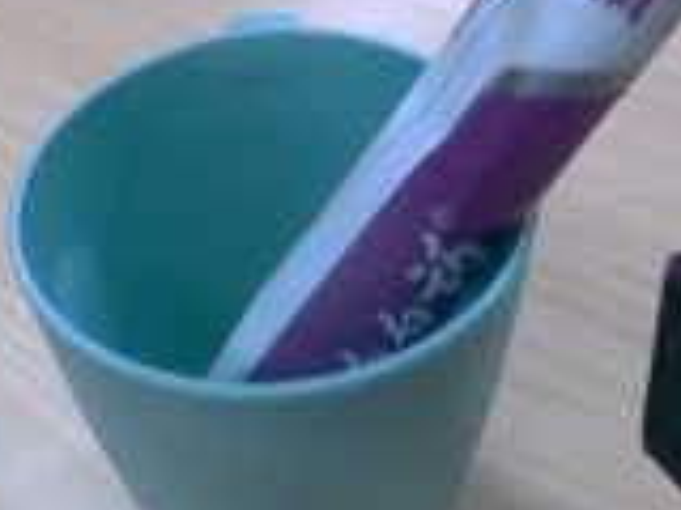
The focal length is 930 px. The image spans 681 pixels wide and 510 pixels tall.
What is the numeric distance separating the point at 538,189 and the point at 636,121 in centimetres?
20.3

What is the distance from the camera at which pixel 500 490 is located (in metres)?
0.226

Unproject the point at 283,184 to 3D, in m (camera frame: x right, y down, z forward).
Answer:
(-0.013, -0.016, 0.205)

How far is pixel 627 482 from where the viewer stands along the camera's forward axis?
22.8 centimetres

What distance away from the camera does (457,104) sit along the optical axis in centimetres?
13.3

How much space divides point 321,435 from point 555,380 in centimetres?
13.0

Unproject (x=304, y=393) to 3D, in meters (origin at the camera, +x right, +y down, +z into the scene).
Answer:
(-0.005, 0.018, 0.123)

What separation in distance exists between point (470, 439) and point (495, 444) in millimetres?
67

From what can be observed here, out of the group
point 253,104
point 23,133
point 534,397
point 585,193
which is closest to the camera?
point 253,104

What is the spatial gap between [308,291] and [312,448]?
0.098 ft

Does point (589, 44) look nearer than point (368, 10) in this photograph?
Yes

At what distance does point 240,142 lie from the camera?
197 millimetres

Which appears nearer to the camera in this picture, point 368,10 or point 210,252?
point 210,252

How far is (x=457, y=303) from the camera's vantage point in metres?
0.145

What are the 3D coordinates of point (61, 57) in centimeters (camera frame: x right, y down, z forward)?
(-11.3, -8.0, 36.1)

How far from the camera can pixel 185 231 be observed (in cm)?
20.1

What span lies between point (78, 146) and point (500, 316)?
0.267 ft

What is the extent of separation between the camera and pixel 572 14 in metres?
0.117

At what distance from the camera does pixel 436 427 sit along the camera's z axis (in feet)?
0.485

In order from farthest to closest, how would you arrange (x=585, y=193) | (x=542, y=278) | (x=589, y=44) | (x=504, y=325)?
(x=585, y=193) → (x=542, y=278) → (x=504, y=325) → (x=589, y=44)

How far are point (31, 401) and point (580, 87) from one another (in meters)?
0.180

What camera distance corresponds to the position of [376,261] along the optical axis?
0.471 feet

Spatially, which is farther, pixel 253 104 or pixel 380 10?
pixel 380 10
